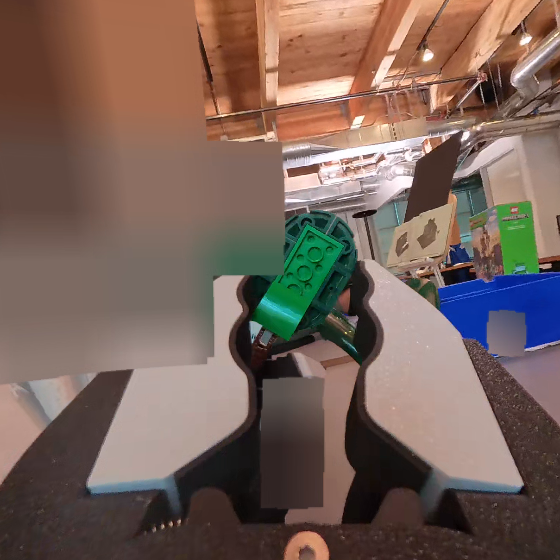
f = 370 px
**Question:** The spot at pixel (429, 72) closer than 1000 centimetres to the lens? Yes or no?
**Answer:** Yes

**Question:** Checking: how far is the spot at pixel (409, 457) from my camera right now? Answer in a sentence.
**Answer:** The spot at pixel (409, 457) has a depth from the camera of 6.2 centimetres.

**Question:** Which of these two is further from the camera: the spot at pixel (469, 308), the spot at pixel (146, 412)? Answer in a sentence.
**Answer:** Of the spot at pixel (469, 308) and the spot at pixel (146, 412), the camera is farther from the spot at pixel (469, 308).

